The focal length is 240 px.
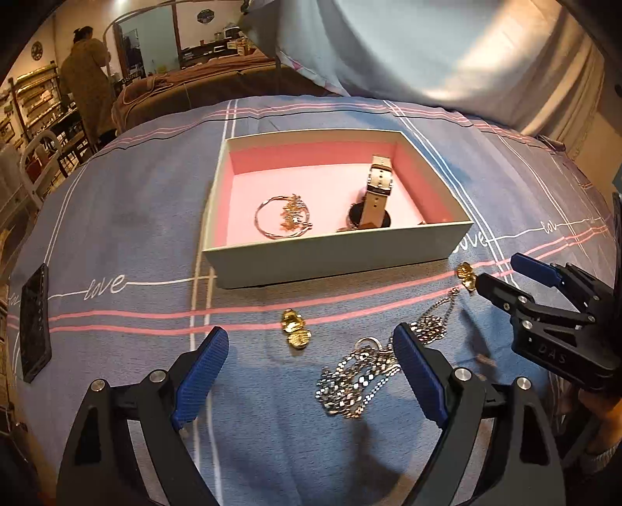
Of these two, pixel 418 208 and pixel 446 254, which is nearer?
pixel 446 254

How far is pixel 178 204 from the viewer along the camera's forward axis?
8.91 inches

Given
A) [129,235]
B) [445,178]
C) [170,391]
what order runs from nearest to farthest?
[170,391], [129,235], [445,178]

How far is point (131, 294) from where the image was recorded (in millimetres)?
164

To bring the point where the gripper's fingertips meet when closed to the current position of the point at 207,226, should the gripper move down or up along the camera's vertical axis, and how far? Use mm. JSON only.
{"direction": "up", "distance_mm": 58}

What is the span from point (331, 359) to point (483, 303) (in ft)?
0.474

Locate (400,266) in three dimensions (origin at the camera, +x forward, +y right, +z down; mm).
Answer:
(190, 75, 4)

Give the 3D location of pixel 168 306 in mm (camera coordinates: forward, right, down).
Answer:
(164, -115, 36)

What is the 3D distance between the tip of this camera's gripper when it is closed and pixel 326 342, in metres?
0.036

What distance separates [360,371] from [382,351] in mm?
22

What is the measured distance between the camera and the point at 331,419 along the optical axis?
0.413ft

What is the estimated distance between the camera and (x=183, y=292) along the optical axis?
173 millimetres

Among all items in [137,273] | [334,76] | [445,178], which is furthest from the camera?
[334,76]

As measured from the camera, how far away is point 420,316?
16.8 centimetres

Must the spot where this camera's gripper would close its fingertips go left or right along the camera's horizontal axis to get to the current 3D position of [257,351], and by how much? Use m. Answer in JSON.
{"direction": "left", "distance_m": 0.036}

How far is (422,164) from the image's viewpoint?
20.8cm

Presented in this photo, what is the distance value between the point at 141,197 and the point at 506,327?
0.418m

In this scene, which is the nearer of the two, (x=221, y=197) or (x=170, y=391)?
(x=170, y=391)

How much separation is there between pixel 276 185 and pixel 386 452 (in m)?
0.255

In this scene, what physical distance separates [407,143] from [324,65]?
1.252 feet

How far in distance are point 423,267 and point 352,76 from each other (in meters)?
0.511

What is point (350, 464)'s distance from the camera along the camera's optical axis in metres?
0.106

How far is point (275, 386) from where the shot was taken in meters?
0.138

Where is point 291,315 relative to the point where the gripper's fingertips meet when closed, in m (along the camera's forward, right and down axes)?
(0.033, -0.013, 0.002)

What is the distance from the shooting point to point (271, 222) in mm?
213

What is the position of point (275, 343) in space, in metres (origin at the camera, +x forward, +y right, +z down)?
(0.156, -0.025, 0.056)
